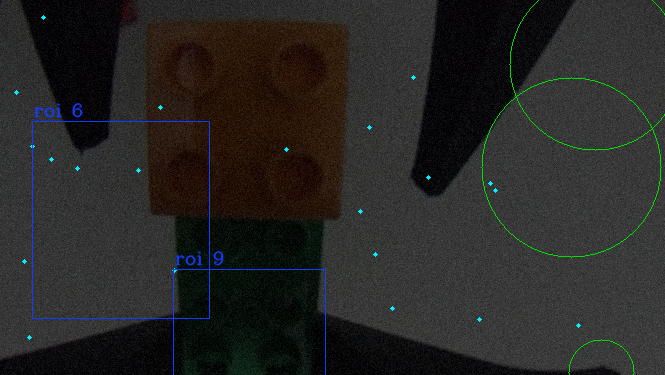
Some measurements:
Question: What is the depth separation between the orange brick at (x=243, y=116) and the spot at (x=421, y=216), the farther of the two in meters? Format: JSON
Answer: {"value_m": 0.204}

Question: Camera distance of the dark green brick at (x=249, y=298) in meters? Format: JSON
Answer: {"value_m": 0.098}

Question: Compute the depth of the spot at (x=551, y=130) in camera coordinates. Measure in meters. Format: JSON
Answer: {"value_m": 0.311}

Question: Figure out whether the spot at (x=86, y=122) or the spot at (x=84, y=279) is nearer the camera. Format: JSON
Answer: {"value": "spot at (x=86, y=122)"}

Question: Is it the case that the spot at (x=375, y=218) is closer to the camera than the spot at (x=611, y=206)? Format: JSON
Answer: {"value": true}

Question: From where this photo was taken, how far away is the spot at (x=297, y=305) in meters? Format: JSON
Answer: {"value_m": 0.099}

